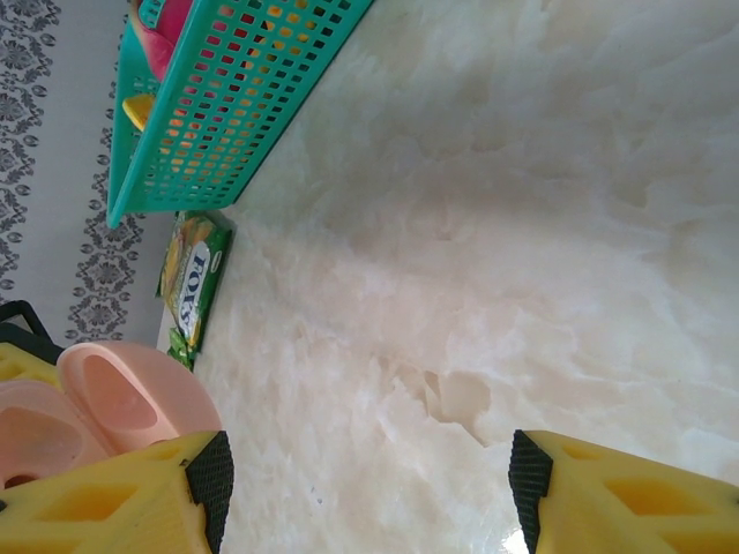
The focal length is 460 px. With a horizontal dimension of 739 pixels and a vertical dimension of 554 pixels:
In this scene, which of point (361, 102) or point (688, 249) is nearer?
point (688, 249)

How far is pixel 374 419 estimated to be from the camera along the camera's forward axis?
247mm

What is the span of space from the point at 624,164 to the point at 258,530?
0.33 meters

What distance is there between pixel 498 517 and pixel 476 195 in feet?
0.45

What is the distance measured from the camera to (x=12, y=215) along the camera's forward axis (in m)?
0.55

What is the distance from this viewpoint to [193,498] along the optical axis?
0.249 ft

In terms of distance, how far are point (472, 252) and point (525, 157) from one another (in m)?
0.05

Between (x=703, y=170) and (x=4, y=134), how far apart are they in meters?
0.67

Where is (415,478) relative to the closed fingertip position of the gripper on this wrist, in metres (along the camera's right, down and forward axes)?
(0.021, 0.059, 0.124)

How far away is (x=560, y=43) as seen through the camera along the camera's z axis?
186 millimetres

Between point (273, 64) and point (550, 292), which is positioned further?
point (273, 64)

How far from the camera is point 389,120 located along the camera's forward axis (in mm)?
272

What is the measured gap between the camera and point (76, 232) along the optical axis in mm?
589

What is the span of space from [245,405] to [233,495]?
7.4cm

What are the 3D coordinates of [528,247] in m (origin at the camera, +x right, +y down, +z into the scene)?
(0.065, -0.014, 0.185)

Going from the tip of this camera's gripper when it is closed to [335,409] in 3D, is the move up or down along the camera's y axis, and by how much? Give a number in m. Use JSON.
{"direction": "down", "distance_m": 0.042}

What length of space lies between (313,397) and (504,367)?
149 millimetres

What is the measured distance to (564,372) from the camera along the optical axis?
16.7 cm

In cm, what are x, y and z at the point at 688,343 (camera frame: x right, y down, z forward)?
(9.7, 1.9, 13.7)

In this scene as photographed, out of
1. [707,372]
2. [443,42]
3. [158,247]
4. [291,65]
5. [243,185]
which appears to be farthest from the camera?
[158,247]

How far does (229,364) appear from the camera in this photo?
41.4 cm

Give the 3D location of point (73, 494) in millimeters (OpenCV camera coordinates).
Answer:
(-45, 32, 68)

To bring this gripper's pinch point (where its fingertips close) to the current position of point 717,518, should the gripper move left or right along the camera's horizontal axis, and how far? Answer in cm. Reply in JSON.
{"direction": "right", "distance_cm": 4.4}

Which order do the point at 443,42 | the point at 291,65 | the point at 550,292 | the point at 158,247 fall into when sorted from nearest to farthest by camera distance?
the point at 550,292 → the point at 443,42 → the point at 291,65 → the point at 158,247

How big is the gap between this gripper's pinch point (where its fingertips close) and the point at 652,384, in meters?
0.10

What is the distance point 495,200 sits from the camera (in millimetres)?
202

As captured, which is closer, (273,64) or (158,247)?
(273,64)
